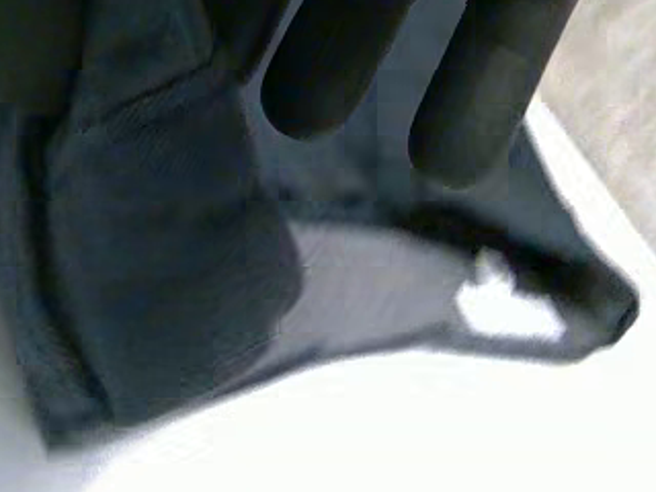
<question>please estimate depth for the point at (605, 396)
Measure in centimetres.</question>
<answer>37.7cm.</answer>
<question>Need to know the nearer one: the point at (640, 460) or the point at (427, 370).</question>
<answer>The point at (427, 370).</answer>
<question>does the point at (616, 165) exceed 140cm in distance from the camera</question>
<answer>No.</answer>
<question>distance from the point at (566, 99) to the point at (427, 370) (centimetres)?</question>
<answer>41.9cm.</answer>
